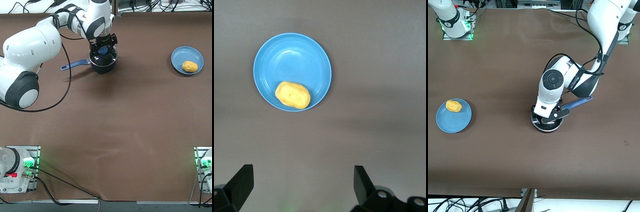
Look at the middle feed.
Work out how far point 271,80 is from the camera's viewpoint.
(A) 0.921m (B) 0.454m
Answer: (B)
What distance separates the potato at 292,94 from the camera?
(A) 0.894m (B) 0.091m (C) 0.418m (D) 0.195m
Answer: (C)
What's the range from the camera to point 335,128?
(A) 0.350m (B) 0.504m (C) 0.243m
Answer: (B)
